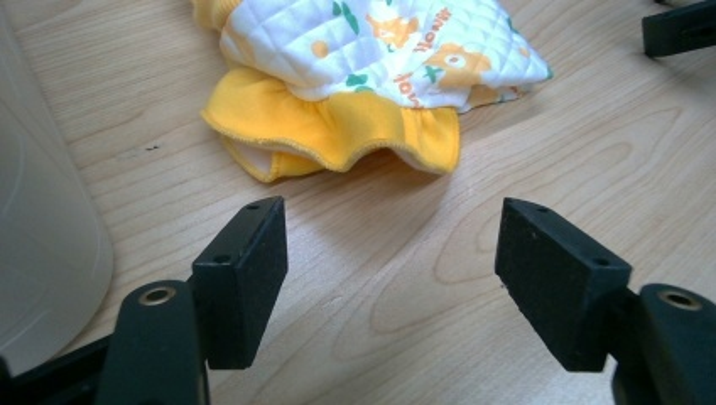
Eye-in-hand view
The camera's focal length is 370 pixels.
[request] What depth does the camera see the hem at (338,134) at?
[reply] 5.1 inches.
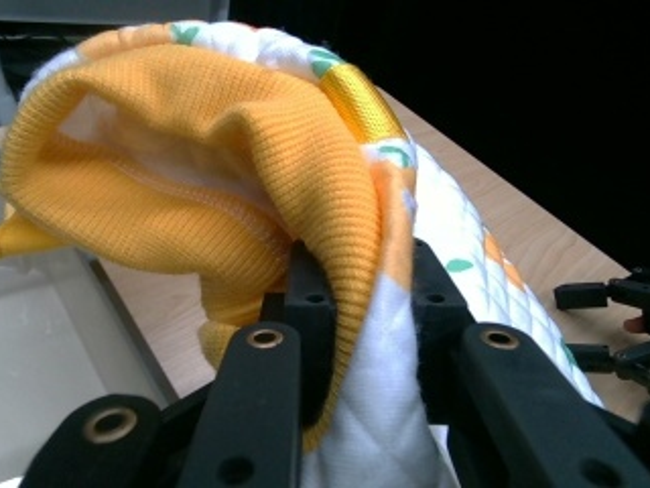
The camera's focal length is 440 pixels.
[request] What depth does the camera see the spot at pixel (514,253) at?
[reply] 17.6 inches.
